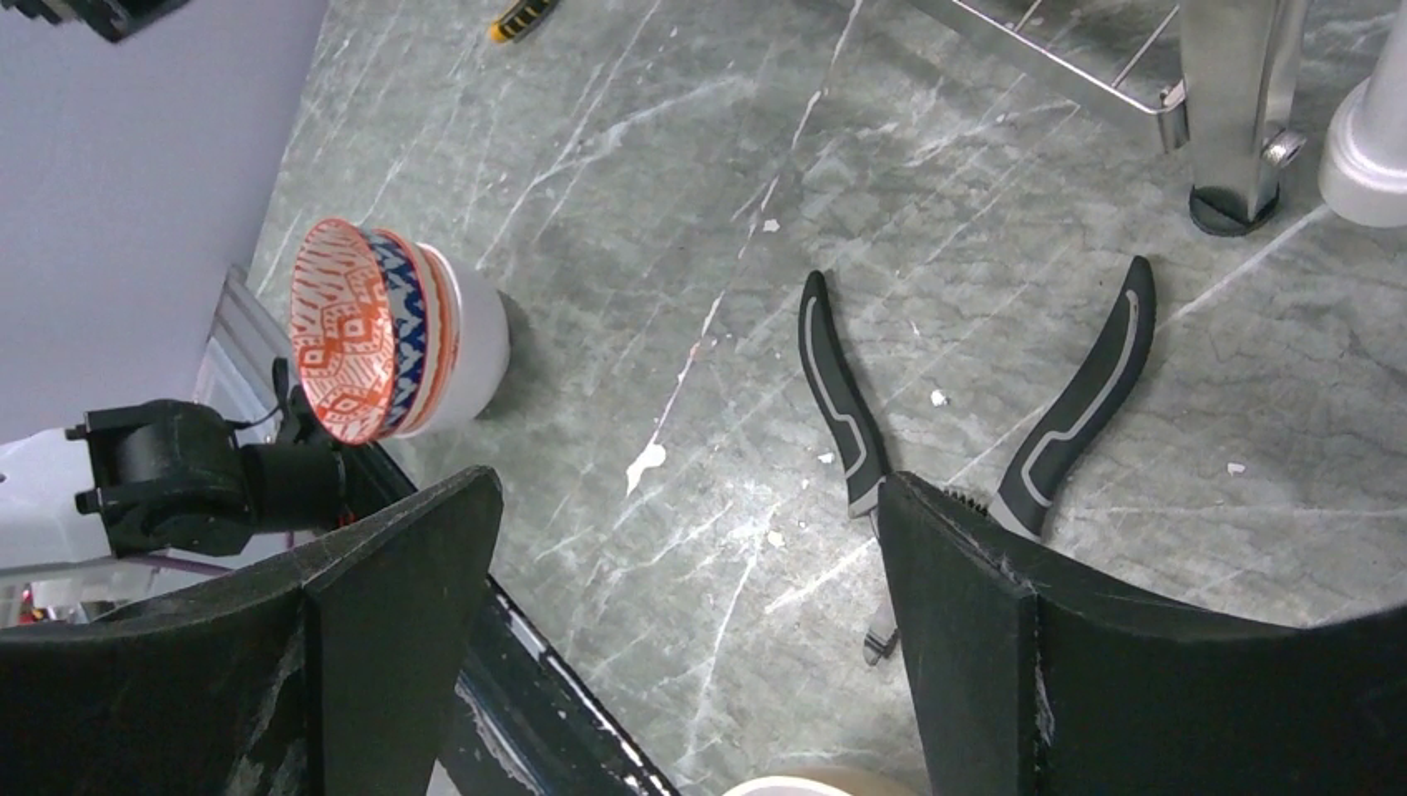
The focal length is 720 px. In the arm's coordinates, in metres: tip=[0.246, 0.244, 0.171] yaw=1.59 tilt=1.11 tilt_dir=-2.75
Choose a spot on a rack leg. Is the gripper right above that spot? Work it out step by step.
Rack leg: at (1253, 115)
Spot straight below the gripper: (952, 481)
Error right in the image ≈ 0.101 m
Error up in the image ≈ 0.081 m
Image right, in the arm's axes = (cos(yaw), sin(yaw)) = (cos(1.59), sin(1.59)) = (-0.019, 1.000)
Image up, in the arm's axes = (-sin(yaw), cos(yaw)) = (-1.000, -0.019)
Move = error right * image right + error up * image up = 0.101 * (-0.019, 1.000) + 0.081 * (-1.000, -0.019) = (-0.083, 0.099) m
Target = tip + move = (0.246, 0.244) + (-0.083, 0.099) = (0.163, 0.343) m
Length of the move = sqrt((-0.083)^2 + 0.099^2) = 0.129 m
Lined up (within 0.02 m)? 0.129 >= 0.02, so no
